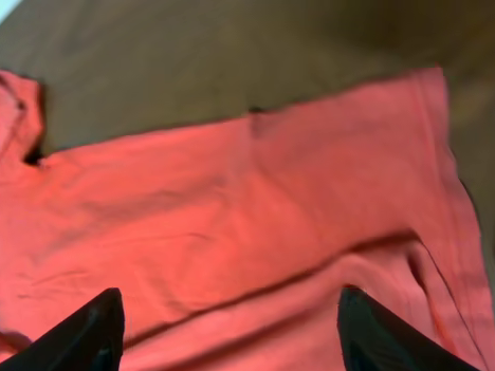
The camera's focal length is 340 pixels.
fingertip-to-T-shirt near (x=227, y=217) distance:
0.209 m
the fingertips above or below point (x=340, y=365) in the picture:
above
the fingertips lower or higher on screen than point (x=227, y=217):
lower
